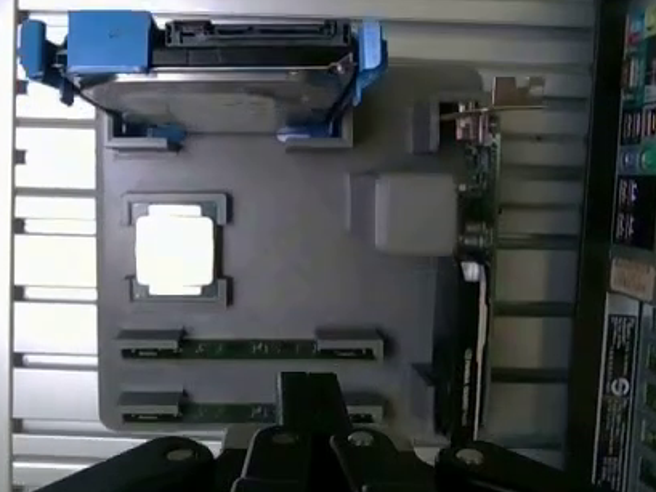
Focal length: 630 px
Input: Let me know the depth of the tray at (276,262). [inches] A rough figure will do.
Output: 14
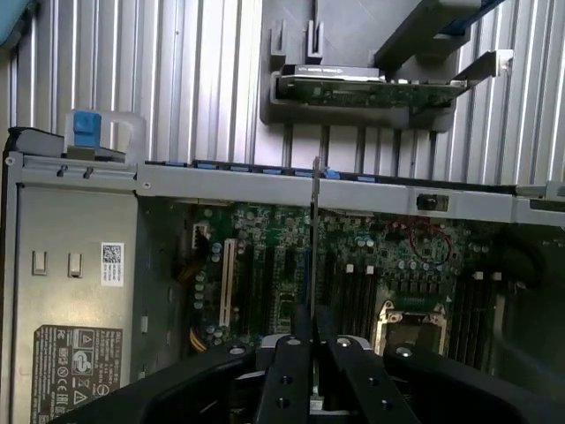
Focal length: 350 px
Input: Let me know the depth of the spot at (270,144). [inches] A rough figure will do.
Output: 14
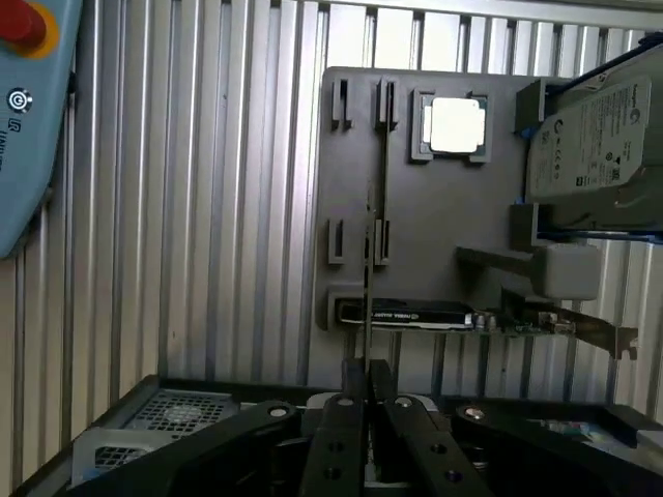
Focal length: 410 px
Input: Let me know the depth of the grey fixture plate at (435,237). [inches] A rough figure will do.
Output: 13
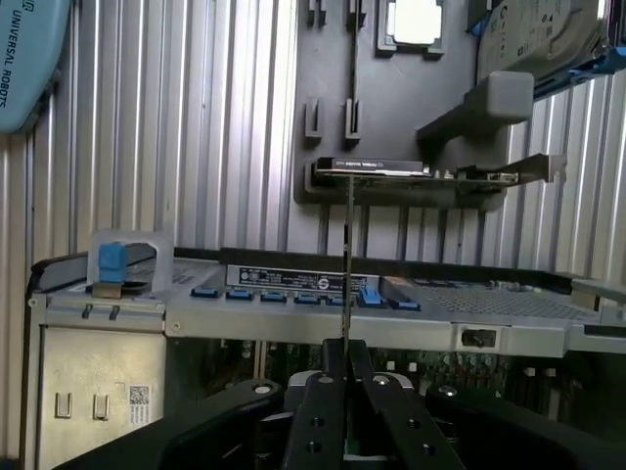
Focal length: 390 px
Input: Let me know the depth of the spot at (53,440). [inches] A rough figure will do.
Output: 8
